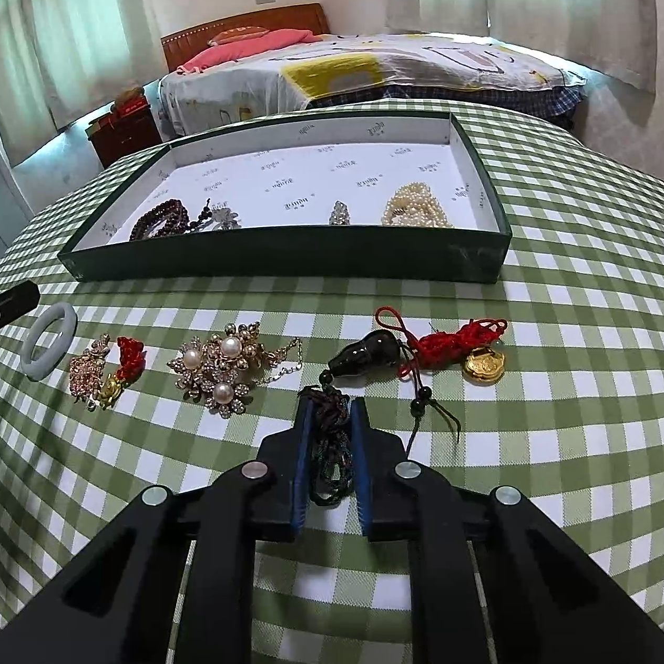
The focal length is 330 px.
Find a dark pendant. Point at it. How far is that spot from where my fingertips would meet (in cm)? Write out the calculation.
Where the fingertips would meet: at (334, 417), depth ≈ 12.9 cm
Dark pendant: at (379, 350), depth ≈ 13.4 cm
Forward = object depth - fingertip depth = 13.4 - 12.9 = 0.5 cm
Right of the fingertips ≈ 1.9 cm
Down from the fingertips ≈ -2.7 cm
Straight-line distance = sqrt(forward^2 + right^2 + down^2) = sqrt(0.5^2 + 1.9^2 + (-2.7)^2) = 3.3 cm
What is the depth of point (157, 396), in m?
0.15
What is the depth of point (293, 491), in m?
0.07
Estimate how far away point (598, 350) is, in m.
0.13
